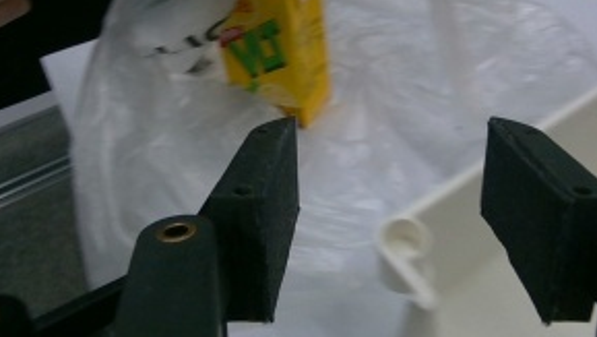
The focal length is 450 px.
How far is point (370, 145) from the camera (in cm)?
30.1
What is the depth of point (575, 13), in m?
0.421
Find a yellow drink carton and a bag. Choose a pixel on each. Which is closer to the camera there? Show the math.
Yellow drink carton: at (273, 40), depth ~ 28.2 cm
Bag: at (372, 81), depth ~ 35.0 cm
Compare the depths: 28.2 < 35.0
Answer: yellow drink carton
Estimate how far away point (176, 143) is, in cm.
29.4
